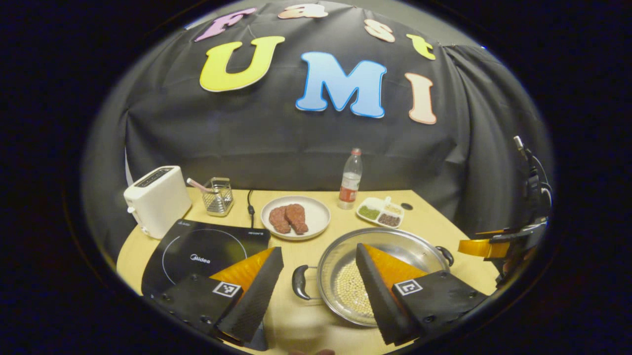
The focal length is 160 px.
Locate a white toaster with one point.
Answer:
(156,199)

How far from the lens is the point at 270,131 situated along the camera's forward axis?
56.2 centimetres

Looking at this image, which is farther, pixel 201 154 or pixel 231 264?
pixel 201 154

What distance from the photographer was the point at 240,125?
529 millimetres

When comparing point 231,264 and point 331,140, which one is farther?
point 331,140

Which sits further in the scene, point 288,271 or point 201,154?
point 201,154

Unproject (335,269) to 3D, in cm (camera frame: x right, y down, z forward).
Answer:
(4.0, 20.9, 27.1)

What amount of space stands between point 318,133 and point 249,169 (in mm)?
326

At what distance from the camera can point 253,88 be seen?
467 millimetres

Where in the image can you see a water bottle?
(351, 180)

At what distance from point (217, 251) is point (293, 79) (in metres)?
0.662

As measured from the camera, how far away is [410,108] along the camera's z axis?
571mm

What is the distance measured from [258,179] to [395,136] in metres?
0.635

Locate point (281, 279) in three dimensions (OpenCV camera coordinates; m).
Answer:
(-0.073, 0.246, 0.271)

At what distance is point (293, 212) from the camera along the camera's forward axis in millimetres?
482

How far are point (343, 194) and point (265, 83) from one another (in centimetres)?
55.6

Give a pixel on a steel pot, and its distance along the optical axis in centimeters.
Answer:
(395,241), 32.4 centimeters

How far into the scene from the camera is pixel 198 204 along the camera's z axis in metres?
0.500

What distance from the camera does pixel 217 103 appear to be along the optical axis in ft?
1.516

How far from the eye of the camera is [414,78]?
0.508 m

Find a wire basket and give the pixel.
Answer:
(217,196)

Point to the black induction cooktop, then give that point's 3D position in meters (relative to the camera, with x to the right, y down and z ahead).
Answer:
(207,252), at (-0.236, 0.182, 0.250)
